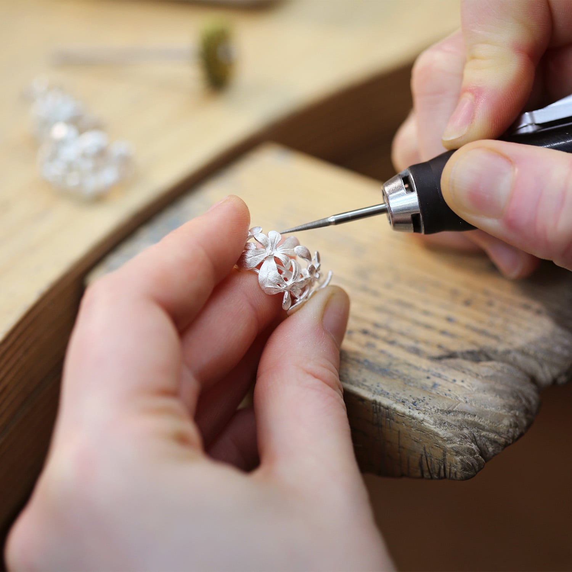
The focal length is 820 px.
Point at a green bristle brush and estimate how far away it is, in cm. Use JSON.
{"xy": [203, 55], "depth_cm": 24.6}
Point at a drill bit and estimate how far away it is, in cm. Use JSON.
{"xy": [341, 218], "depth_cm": 17.1}
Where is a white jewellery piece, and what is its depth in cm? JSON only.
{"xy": [74, 144], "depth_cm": 21.8}
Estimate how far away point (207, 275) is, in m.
0.146
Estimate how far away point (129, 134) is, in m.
0.235
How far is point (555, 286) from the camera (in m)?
0.189
